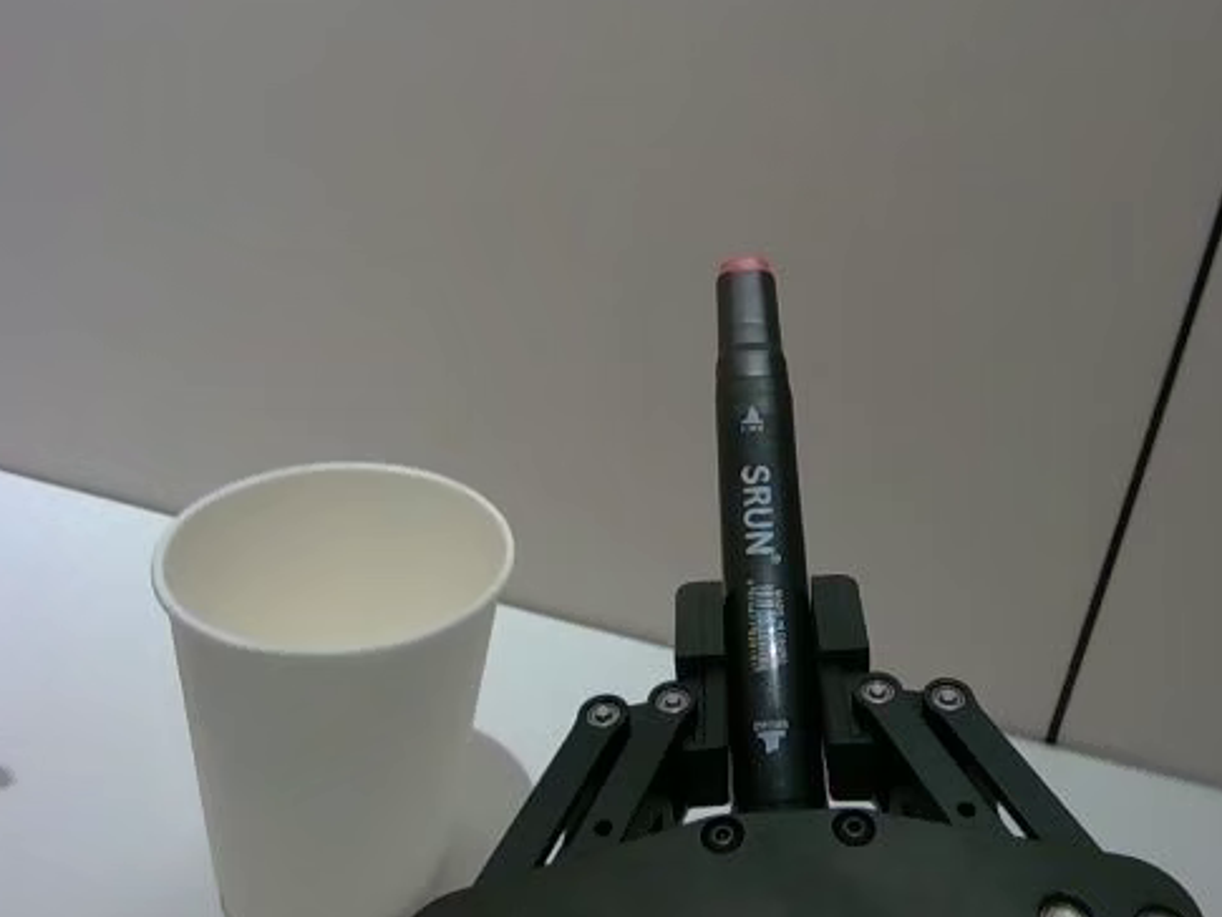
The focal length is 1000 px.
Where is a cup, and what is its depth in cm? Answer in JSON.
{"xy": [326, 593], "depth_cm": 30.3}
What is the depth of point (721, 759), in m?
0.14
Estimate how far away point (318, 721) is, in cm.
23.7
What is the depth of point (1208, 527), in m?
0.37
